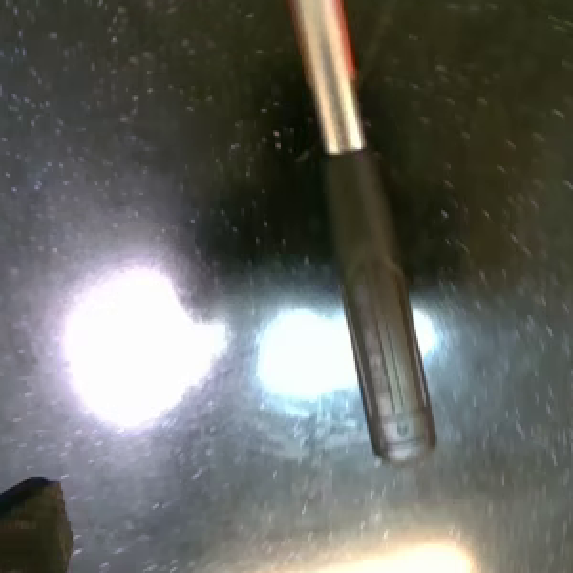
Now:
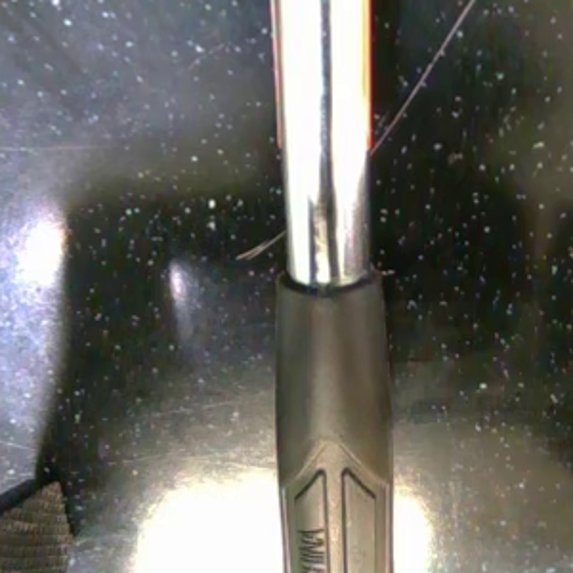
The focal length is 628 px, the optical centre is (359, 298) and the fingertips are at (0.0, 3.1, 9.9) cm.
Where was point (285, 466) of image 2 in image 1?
[344, 270]
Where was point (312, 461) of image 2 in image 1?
[358, 259]
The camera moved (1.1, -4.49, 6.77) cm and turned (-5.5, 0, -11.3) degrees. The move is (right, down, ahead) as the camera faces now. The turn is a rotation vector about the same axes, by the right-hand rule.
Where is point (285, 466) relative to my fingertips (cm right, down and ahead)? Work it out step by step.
Match in image 1: (344, 270)
Lens distortion: small
With the camera's turn undone = (344, 270) rotated by (5.5, 0, 11.3) degrees = (356, 207)
Disparity in y = 207 - 466 = -259 px
Pixels from centre = 207 - 298 = -91 px
Depth = (focal length * move down - pixels from centre * move ahead) / disparity = (628 * (-4.49) - (-91) * 6.77) / (-259) = (-2819.72 - (-616.07)) / (-259) = -2203.65 / (-259) = 8.5 cm
Right of the camera = (x - centre x) * depth / focal length = (285 - 359) * 8.5 / 628 = -1.0 cm
Down from the camera = (y - centre y) * depth / focal length = (466 - 298) * 8.5 / 628 = 2.3 cm
Offset = (right, down, depth) - fingertips = (-1.0, 2.3, 8.5) - (0.0, 3.1, 9.9) = (-1.0, -0.8, -1.4) cm
Is that point where the fingertips would close? maybe
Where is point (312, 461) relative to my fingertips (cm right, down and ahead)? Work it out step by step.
Match in image 1: (358, 259)
Lens distortion: small
With the camera's turn undone = (358, 259) rotated by (5.5, 0, 11.3) degrees = (372, 199)
Disparity in y = 199 - 461 = -262 px
Pixels from centre = 199 - 298 = -99 px
Depth = (focal length * move down - pixels from centre * move ahead) / disparity = (628 * (-4.49) - (-99) * 6.77) / (-262) = (-2819.72 - (-670.23)) / (-262) = -2149.49 / (-262) = 8.2 cm
Right of the camera = (x - centre x) * depth / focal length = (312 - 359) * 8.2 / 628 = -0.6 cm
Down from the camera = (y - centre y) * depth / focal length = (461 - 298) * 8.2 / 628 = 2.1 cm
Offset = (right, down, depth) - fingertips = (-0.6, 2.1, 8.2) - (0.0, 3.1, 9.9) = (-0.6, -1.0, -1.7) cm
Is that point where the fingertips would close? maybe
